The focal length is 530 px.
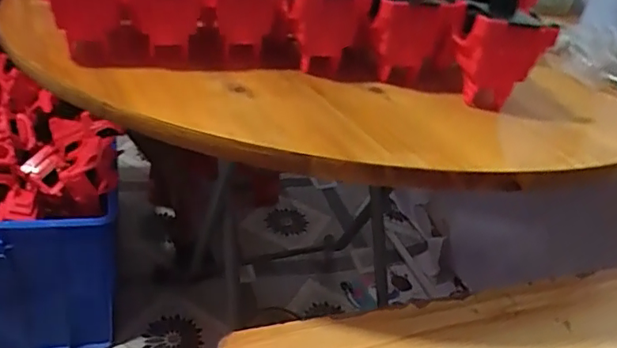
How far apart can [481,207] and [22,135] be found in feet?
3.363

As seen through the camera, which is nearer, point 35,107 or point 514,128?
point 514,128

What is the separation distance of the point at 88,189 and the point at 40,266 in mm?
168

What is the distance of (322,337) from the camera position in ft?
1.620

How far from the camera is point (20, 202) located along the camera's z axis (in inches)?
38.13

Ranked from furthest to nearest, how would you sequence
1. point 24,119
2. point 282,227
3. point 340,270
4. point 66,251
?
1. point 282,227
2. point 340,270
3. point 24,119
4. point 66,251

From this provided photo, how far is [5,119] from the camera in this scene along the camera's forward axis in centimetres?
102.6

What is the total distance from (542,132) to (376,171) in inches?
8.97

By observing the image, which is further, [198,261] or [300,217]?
[300,217]

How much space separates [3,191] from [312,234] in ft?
2.958

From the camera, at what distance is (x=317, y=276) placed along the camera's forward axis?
1.387m

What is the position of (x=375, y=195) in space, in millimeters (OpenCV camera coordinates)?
(137, 45, 1100)

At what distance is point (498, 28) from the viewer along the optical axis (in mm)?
506

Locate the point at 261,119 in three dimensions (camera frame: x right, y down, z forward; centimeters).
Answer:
(-4.7, -5.4, 52.2)

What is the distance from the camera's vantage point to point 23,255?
928 mm

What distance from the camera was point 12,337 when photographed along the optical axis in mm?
1006

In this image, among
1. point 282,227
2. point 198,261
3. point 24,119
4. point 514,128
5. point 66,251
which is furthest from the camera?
point 282,227

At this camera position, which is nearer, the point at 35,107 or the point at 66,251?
the point at 66,251

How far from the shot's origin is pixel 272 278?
133.7 cm

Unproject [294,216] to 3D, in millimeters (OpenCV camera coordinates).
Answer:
(-43, 129, 1617)

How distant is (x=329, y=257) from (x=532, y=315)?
829 millimetres

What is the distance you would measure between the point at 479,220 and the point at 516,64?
0.828 meters

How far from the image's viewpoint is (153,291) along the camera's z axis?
126.3 centimetres
